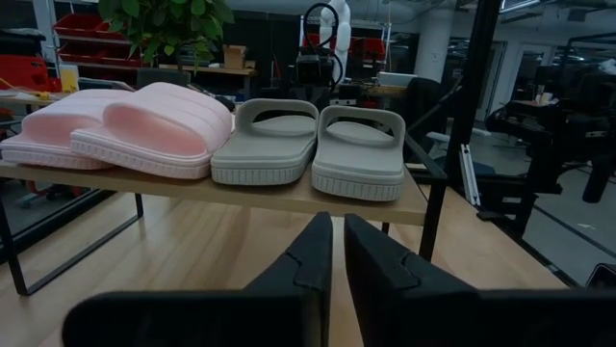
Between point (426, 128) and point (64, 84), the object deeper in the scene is point (64, 84).
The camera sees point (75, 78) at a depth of 2.30 meters.
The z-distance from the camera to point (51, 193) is 2.48 meters.
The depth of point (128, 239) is 0.45 meters.
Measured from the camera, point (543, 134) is 0.73 meters away.
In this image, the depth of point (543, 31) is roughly 4.12 meters.
